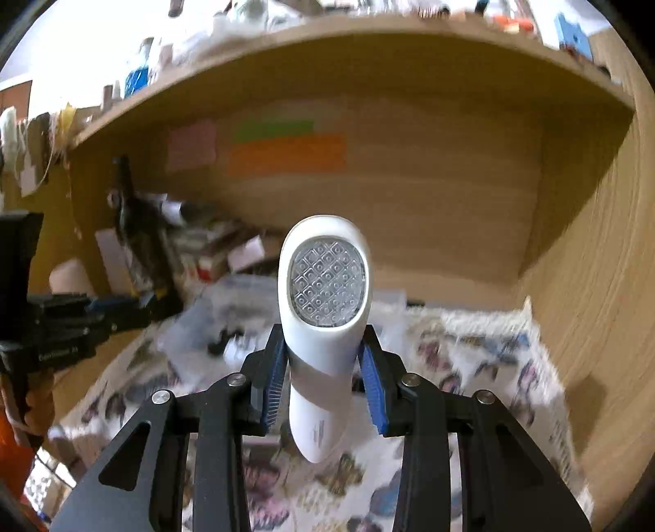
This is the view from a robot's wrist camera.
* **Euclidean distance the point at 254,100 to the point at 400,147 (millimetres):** 230
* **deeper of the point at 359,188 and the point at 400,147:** point at 359,188
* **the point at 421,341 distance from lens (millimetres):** 318
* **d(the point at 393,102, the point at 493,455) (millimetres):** 385
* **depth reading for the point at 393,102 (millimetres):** 291
